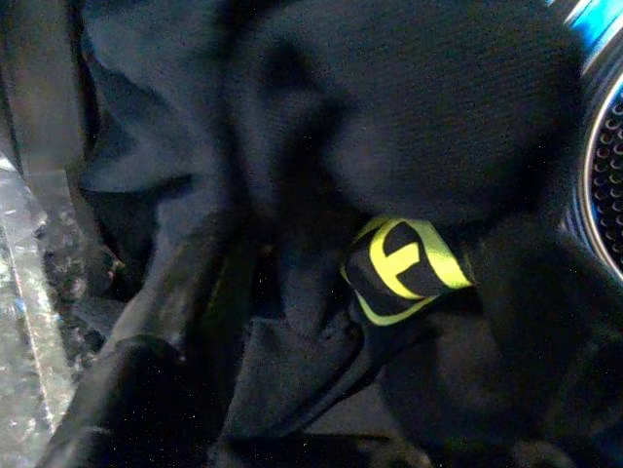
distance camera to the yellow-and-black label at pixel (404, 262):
4.1 in
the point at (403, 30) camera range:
2.5 in
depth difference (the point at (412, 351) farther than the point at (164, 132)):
1.6 in
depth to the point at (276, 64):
3.0 in
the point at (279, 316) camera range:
4.9 in
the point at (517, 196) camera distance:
3.1 in
